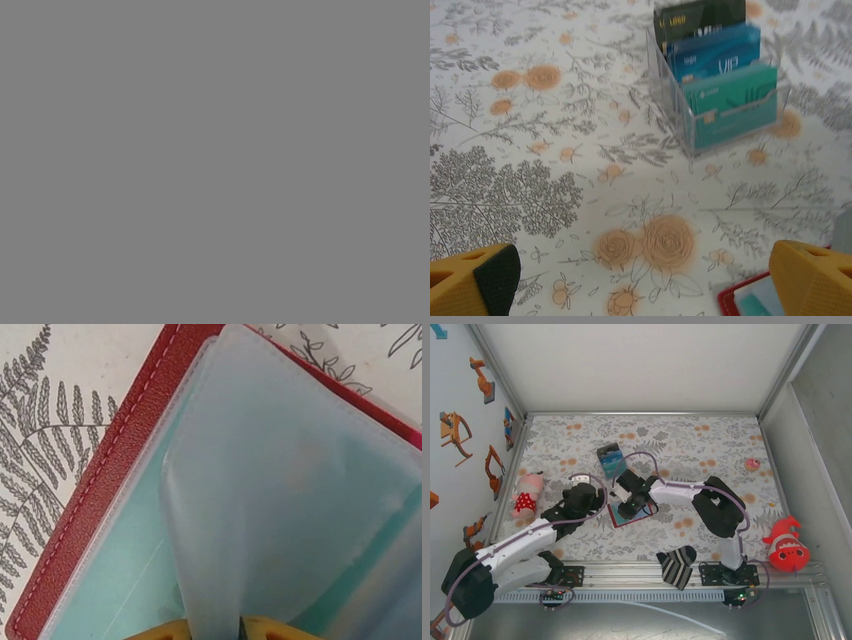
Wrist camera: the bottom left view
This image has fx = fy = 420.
The card holder located at x=104, y=477 is how far from the camera?
A. 19.4 centimetres
B. 3.6 centimetres
C. 6.3 centimetres
D. 11.1 centimetres
D
What is the true 3D distance from the card holder located at x=104, y=477 to the teal credit card located at x=115, y=588?
A. 1.9 centimetres
B. 3.0 centimetres
B
From where this photo was taken, how far away is the teal credit card located at x=115, y=588?
A. 11.1 centimetres
B. 6.1 centimetres
C. 3.3 centimetres
A
Tell me the distance from the viewpoint to the spot at pixel x=306, y=412.
A. 38.5 centimetres
B. 78.8 centimetres
C. 18.9 centimetres
D. 9.2 centimetres
D
